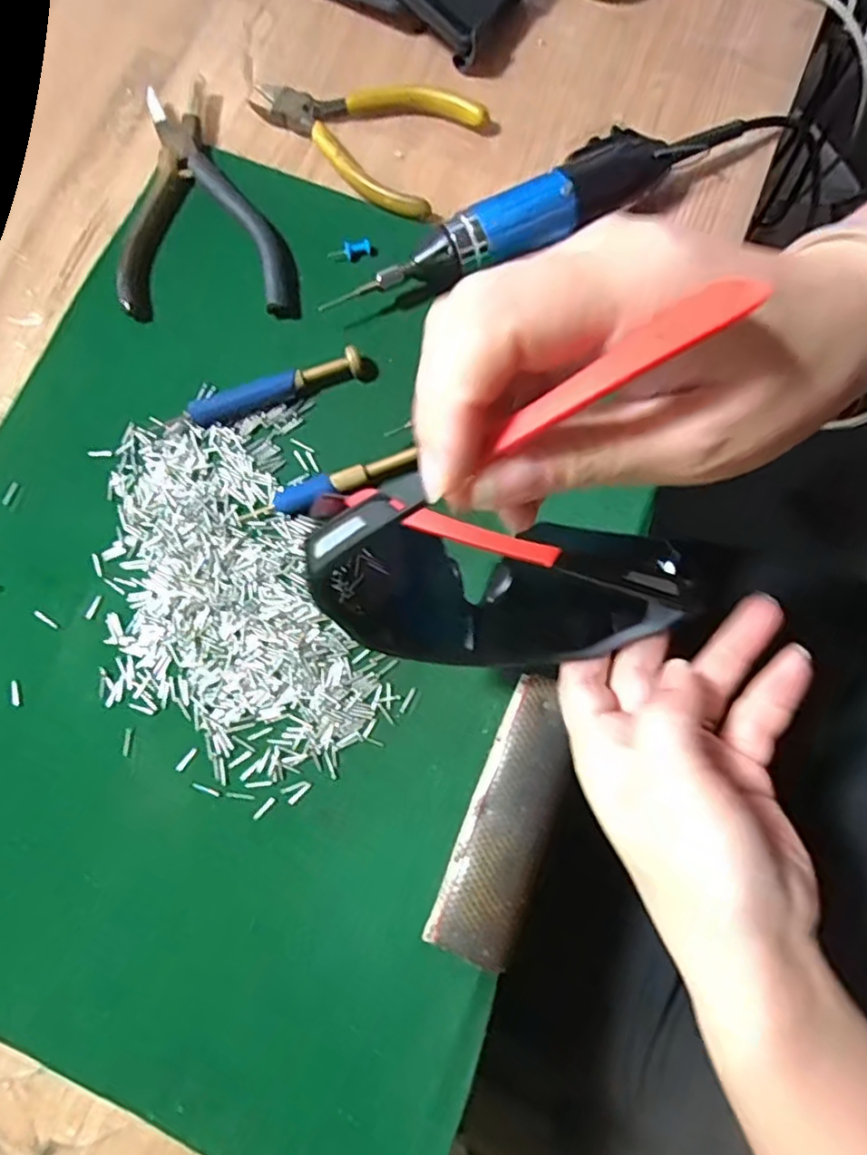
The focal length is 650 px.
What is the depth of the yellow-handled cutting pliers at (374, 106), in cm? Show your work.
Edge pixels: (249, 98), (493, 128)
True size parallel to the image plane ~ 13.6 cm
Size in pixels = sqrt((493 - 249)**2 + (128 - 98)**2) = 246 px
Distance from the camera = focal length * true size / size in pixels = 650 * 13.6 / 246 = 35.9 cm
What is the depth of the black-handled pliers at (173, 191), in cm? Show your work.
Edge pixels: (149, 88), (148, 323)
True size parallel to the image plane ~ 12.6 cm
Size in pixels = sqrt((149 - 148)**2 + (323 - 88)**2) = 235 px
Distance from the camera = focal length * true size / size in pixels = 650 * 12.6 / 235 = 34.9 cm
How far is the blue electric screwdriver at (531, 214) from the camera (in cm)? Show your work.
Edge pixels: (320, 309), (745, 124)
True size parallel to the image plane ~ 23.4 cm
Size in pixels = sqrt((745 - 320)**2 + (309 - 124)**2) = 464 px
Distance from the camera = focal length * true size / size in pixels = 650 * 23.4 / 464 = 32.8 cm
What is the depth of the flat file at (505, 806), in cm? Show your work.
Edge pixels: (554, 680), (456, 956)
True size parallel to the image plane ~ 12.6 cm
Size in pixels = sqrt((554 - 456)**2 + (956 - 680)**2) = 293 px
Distance from the camera = focal length * true size / size in pixels = 650 * 12.6 / 293 = 28.0 cm
